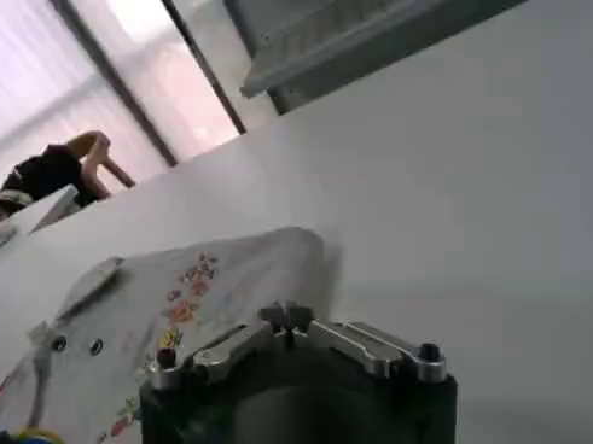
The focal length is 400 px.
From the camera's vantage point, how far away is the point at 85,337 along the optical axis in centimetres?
33.0

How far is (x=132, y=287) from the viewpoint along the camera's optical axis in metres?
0.36

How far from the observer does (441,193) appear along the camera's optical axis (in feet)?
0.98

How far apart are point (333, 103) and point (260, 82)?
24.27 inches

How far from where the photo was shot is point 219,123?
1.83 m

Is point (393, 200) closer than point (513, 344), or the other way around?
point (513, 344)

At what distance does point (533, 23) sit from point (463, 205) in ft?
0.95

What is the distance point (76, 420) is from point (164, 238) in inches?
8.96

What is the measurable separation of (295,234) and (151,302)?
134 mm

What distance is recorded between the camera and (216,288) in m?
0.31

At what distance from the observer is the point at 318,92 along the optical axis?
4.729 feet

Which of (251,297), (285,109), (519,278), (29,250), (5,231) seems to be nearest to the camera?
(519,278)

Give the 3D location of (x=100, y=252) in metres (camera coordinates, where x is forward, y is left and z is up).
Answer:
(0.520, 0.262, -0.041)

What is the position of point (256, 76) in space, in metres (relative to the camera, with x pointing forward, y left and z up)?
(1.123, 0.113, 0.407)

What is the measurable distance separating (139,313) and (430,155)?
0.28 meters

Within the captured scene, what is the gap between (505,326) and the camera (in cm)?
20.0

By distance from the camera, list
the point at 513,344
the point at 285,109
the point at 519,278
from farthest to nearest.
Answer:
the point at 285,109 > the point at 519,278 > the point at 513,344

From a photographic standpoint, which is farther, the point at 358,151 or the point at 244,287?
the point at 358,151

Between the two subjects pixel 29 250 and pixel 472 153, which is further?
pixel 29 250

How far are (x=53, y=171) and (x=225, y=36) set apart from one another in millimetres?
975

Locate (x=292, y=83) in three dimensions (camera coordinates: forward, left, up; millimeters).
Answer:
(1437, 15, 493)

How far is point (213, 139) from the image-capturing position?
188.9 centimetres

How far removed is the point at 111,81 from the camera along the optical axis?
1.75 metres
